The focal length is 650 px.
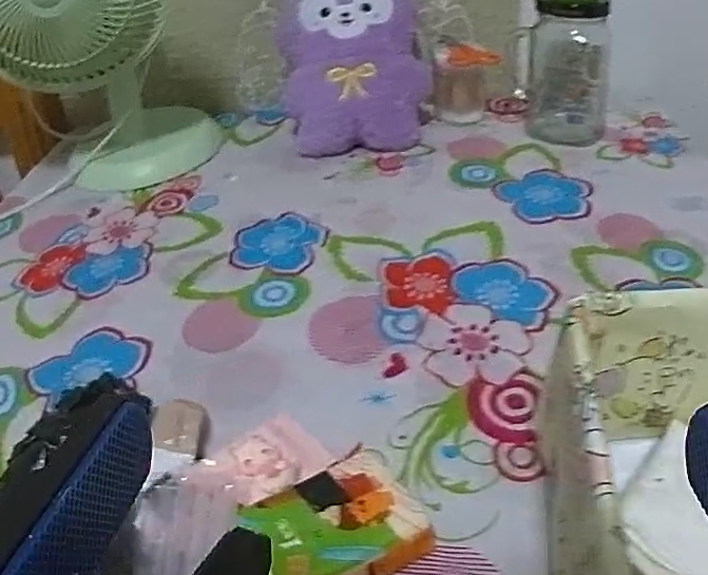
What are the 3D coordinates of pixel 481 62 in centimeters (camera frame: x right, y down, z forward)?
(11.9, -21.2, 58.1)

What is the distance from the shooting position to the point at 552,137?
0.601m

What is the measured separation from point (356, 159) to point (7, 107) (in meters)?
0.455

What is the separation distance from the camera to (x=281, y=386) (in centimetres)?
37.4

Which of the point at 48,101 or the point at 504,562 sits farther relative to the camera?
the point at 48,101

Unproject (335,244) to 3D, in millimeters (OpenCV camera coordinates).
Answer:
(-14, -32, 489)

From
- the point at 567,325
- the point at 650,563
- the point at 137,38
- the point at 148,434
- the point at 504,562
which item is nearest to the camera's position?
the point at 148,434

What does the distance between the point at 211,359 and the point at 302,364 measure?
58 mm

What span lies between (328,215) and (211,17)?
32.3cm

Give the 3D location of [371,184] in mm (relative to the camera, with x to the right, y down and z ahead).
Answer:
(15, -90, 563)

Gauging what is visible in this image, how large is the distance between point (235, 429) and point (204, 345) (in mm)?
79

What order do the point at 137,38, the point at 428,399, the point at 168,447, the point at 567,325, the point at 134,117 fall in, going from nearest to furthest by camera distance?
the point at 567,325
the point at 168,447
the point at 428,399
the point at 137,38
the point at 134,117

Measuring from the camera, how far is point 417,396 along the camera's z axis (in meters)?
0.358

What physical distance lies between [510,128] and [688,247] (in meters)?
0.257

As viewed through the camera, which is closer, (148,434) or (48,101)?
(148,434)

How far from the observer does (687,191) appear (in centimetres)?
50.7

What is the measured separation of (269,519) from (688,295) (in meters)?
0.204

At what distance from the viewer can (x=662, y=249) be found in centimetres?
44.4

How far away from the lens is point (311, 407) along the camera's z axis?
0.359 metres

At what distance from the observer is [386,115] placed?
1.951ft

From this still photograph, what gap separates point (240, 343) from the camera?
16.06 inches

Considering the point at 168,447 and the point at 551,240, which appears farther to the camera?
the point at 551,240

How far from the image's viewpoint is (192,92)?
2.414 feet
